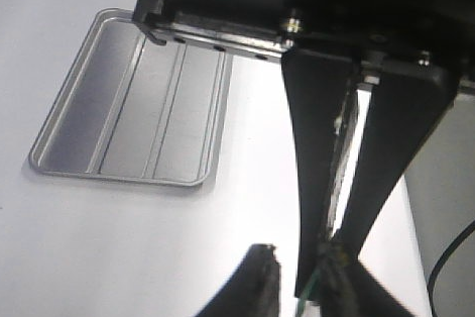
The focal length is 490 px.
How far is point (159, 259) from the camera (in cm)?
37.7
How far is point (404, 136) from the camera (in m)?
0.14
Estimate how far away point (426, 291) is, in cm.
39.5
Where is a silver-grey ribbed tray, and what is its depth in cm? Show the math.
Position in the image: (135, 116)
Edges: (64, 83), (214, 148)
Size in pixels = √((214 - 64)² + (148 - 83)²) = 163 px
Real size ≈ 15.8 cm
Distance from the camera = focal length × real size / size in pixels = 490 × 15.8 / 163 = 47.5 cm
